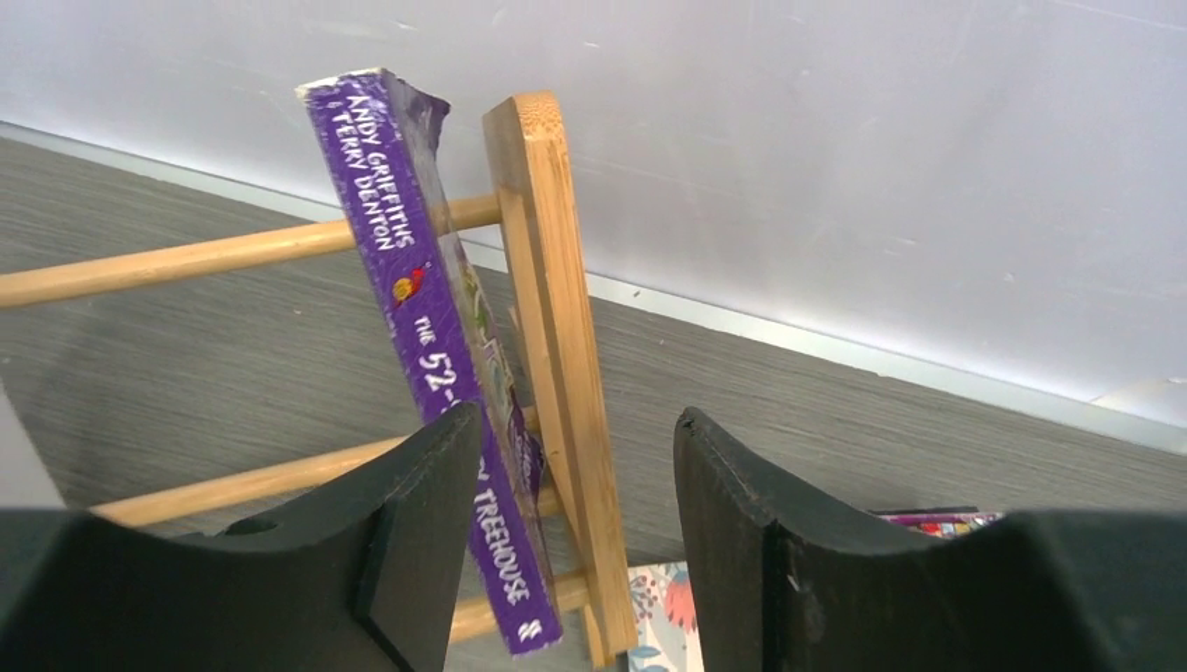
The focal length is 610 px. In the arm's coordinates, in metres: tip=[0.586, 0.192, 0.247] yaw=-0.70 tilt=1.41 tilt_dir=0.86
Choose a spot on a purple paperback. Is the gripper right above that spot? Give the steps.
Purple paperback: pixel (429, 336)
Going straight down, the gripper lands at: (549, 576)
Offset right in the picture ≈ -0.041 m
Offset up in the picture ≈ 0.031 m
Picture right, in the arm's axes = (cos(yaw), sin(yaw)) = (cos(-0.70), sin(-0.70)) = (0.765, -0.644)
Picture up, in the arm's axes = (-sin(yaw), cos(yaw)) = (0.644, 0.765)
Move = offset right × picture right + offset up × picture up = -0.041 × (0.765, -0.644) + 0.031 × (0.644, 0.765) = (-0.011, 0.050) m
New position = tip + move = (0.586, 0.192) + (-0.011, 0.050) = (0.575, 0.242) m
Distance to move = √((-0.011)² + 0.050²) = 0.051 m
Lined up (within 0.02 m)? 0.051 ≥ 0.02, so no
